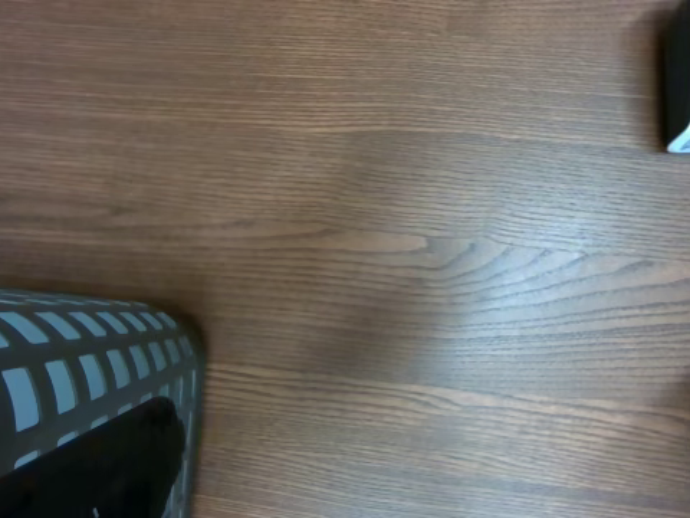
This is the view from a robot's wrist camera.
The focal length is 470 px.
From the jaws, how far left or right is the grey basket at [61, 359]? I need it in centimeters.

Left: 15.4 cm.

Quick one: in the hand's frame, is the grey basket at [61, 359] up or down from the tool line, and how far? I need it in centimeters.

Down: 5.7 cm.

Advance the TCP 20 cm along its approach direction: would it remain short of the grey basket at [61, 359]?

No.

